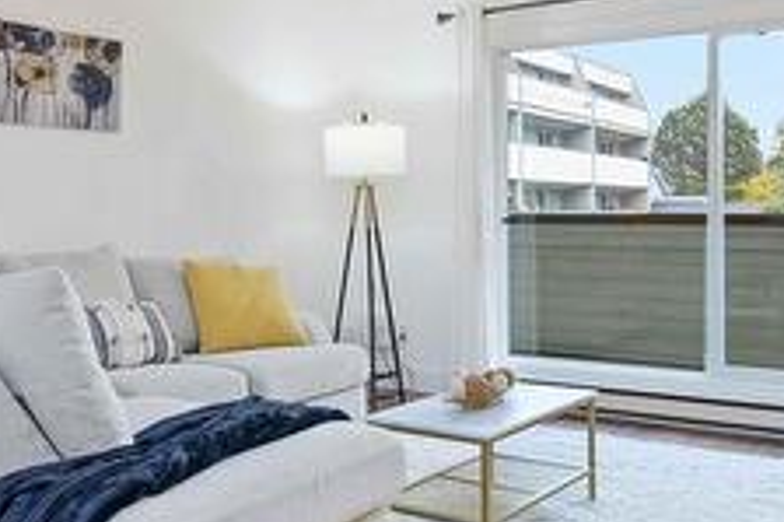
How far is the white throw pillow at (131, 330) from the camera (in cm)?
363.1
